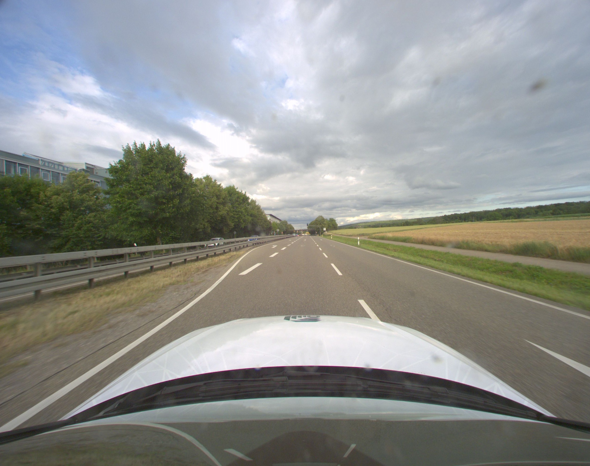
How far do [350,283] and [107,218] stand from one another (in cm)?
3452

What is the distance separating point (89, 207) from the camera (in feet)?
91.2

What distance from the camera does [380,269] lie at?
877 centimetres

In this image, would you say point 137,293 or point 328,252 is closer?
point 137,293

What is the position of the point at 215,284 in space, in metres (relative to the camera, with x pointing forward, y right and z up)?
(6.73, -2.55, -1.58)

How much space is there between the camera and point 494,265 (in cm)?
1190

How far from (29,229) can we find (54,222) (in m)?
2.25

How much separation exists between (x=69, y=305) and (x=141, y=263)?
3930 mm

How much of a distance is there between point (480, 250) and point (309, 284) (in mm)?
18064

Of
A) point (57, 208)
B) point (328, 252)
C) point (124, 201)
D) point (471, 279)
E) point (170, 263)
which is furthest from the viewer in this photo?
point (57, 208)

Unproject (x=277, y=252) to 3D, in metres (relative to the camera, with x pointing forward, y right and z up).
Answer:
(17.43, -1.70, -1.66)

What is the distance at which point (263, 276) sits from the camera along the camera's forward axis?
25.7ft

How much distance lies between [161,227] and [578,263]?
34.7 meters

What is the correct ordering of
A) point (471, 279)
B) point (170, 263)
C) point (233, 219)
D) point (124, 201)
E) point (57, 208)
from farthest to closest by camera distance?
1. point (233, 219)
2. point (57, 208)
3. point (124, 201)
4. point (170, 263)
5. point (471, 279)

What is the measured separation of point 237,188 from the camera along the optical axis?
194 feet

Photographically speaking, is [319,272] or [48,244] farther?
[48,244]

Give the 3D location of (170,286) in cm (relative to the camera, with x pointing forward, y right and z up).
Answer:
(671, -391, -164)

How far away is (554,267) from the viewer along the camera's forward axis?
10.7 meters

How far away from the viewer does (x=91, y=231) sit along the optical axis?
26.9 m

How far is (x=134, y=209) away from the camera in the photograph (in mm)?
22818

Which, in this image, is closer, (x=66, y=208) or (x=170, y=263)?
(x=170, y=263)

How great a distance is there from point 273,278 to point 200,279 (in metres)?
2.87

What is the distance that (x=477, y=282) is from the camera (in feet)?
20.8
